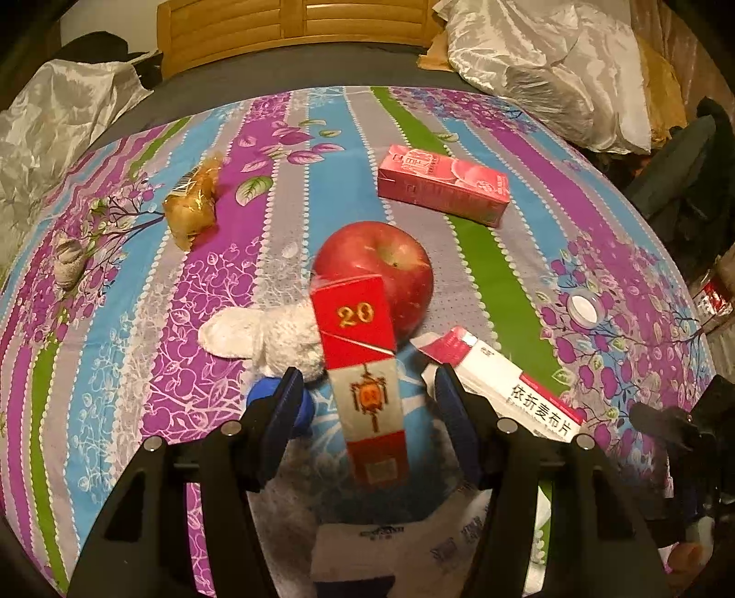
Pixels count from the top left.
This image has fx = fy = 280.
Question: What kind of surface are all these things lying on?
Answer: A bed with a striped floral cover

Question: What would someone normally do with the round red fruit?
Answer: Eat it

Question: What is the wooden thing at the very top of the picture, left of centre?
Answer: A slatted wooden headboard

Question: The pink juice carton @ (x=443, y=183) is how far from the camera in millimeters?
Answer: About 242 millimeters from the camera.

